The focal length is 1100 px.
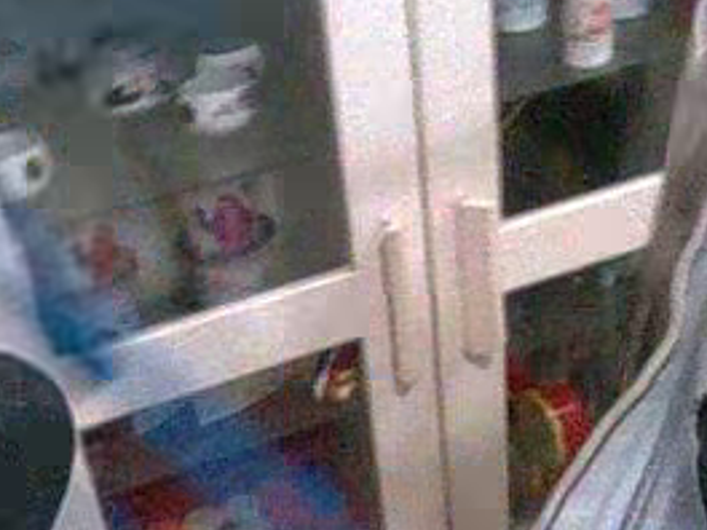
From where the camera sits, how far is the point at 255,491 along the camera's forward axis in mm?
1033

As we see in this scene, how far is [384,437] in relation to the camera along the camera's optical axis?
884 mm

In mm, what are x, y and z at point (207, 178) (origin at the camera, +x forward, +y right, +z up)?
(828, -112, 65)

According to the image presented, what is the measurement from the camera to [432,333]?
0.849 meters

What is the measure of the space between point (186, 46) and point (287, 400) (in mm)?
298

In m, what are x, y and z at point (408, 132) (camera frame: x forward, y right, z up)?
(0.776, 0.038, 0.092)

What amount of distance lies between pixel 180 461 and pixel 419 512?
0.211m

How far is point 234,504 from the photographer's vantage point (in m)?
1.034

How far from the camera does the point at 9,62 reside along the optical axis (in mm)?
865

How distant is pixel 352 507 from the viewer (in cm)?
99.8

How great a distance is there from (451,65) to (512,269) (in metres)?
0.182

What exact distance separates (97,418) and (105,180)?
0.187m

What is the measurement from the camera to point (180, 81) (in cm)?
85.4

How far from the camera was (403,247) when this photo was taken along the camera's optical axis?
80.2 cm

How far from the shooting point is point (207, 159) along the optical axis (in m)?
0.829

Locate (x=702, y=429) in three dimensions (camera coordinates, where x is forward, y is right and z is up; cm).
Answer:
(10.4, 3.3, -1.6)
